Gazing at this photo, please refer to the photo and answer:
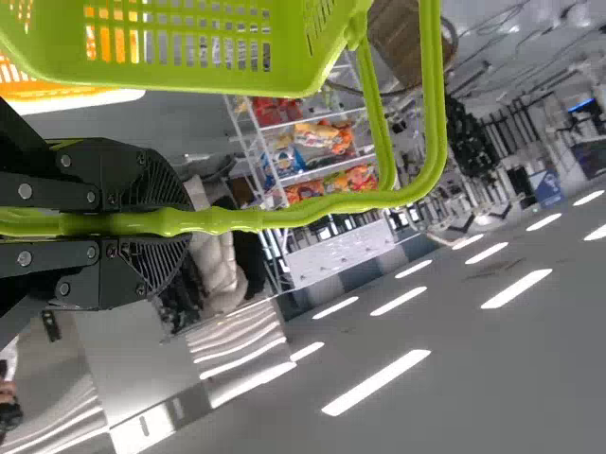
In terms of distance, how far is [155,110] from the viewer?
259.3cm

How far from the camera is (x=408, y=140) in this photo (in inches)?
176.18

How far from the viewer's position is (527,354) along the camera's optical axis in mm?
3066

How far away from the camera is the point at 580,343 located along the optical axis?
2902 mm

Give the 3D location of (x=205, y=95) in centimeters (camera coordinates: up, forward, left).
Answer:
(92.6, 267.0, 69.3)

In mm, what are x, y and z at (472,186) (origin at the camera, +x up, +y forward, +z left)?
(412, 4157, -1904)

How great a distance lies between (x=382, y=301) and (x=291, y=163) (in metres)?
5.790

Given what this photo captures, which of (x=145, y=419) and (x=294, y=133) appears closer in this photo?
(x=294, y=133)

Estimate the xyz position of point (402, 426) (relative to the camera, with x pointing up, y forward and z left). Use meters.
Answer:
(-1.512, 2.746, -0.749)

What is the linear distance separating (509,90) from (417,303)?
370.3 cm

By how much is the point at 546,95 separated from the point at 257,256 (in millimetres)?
7036

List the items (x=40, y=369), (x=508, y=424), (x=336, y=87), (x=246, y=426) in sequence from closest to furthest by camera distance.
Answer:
(x=336, y=87), (x=508, y=424), (x=40, y=369), (x=246, y=426)

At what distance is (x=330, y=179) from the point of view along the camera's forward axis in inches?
83.76

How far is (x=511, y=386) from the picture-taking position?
271.4 cm

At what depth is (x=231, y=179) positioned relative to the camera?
4360 mm

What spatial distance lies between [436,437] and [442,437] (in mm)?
44

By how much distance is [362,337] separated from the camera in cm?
547.7

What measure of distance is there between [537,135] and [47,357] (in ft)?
27.451

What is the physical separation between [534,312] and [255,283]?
291.9 cm

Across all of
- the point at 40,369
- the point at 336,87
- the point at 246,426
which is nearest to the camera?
the point at 336,87

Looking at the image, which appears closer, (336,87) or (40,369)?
(336,87)

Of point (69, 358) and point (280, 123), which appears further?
point (69, 358)

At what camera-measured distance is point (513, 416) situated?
2376 millimetres
